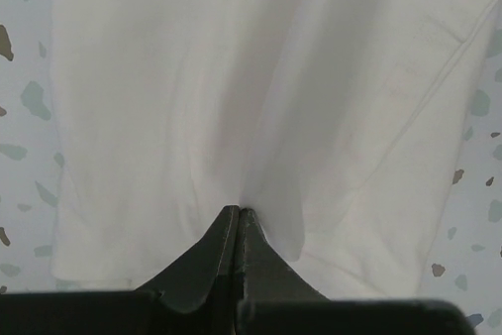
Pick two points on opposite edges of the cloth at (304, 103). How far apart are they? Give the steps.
Real size ≈ 22.0 cm
Edge pixels: (55, 103), (466, 103)
Size in the image = 466 - 55 = 411 px
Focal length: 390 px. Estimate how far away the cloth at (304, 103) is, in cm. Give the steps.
Depth = focal length × real size / size in the image = 390 × 22.0 / 411 = 20.9 cm
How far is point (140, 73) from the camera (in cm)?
20.6
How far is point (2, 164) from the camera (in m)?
0.23
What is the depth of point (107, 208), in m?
0.23
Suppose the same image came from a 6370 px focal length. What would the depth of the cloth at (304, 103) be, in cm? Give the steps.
Depth = focal length × real size / size in the image = 6370 × 22.0 / 411 = 341.0 cm
